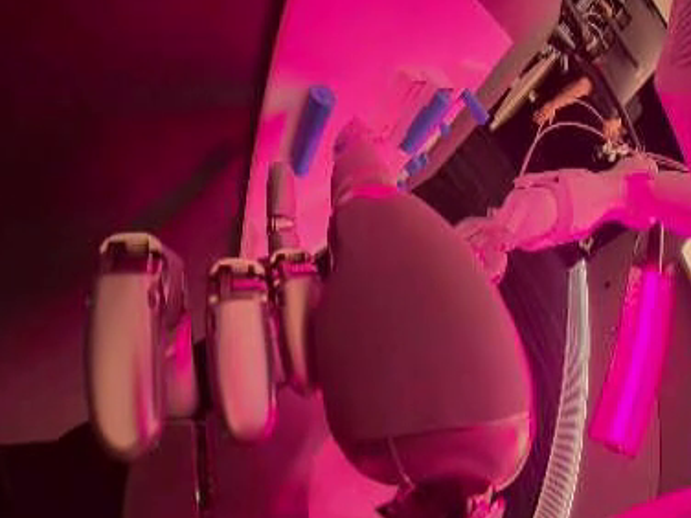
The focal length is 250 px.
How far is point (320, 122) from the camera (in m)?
0.125
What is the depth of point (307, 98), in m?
0.124
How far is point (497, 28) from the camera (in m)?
0.207
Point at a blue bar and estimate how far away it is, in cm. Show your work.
Pixel: (430, 114)
Endpoints: (403, 150), (449, 90)
Size in the image = sqrt((449 - 403)^2 + (150 - 90)^2) = 76 px
True size ≈ 6.4 cm
Depth = focal length * true size / size in the image = 250 * 6.4 / 76 = 21.1 cm
